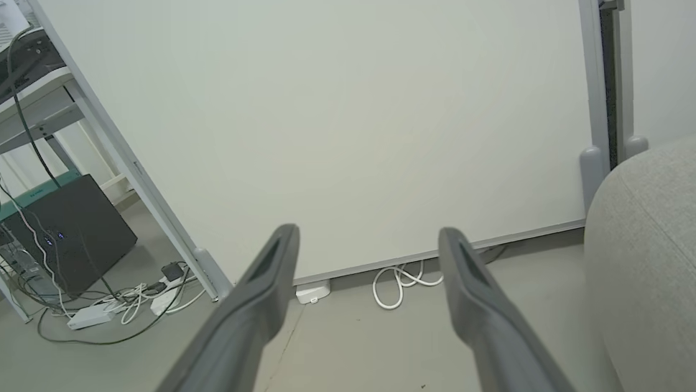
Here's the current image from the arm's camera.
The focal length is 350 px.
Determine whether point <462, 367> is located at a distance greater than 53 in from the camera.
no
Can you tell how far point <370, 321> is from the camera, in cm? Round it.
approximately 82 cm
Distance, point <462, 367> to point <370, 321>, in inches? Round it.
approximately 10 in
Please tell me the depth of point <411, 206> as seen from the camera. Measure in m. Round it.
approximately 0.79 m
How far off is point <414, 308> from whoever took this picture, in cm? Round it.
approximately 80 cm
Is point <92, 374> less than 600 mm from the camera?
no
